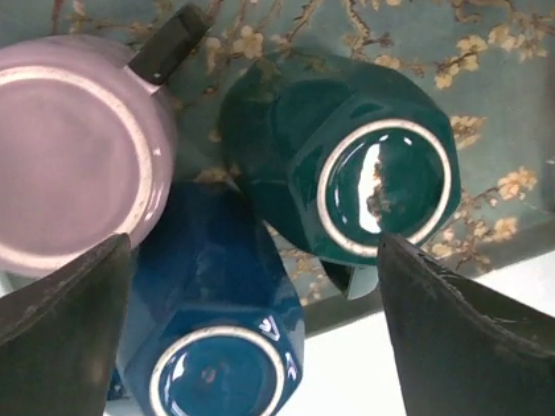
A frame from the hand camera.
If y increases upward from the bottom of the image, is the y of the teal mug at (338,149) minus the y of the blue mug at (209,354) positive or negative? Positive
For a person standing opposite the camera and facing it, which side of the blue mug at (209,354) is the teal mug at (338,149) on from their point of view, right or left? Left
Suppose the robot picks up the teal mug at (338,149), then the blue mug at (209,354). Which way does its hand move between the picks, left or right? Left
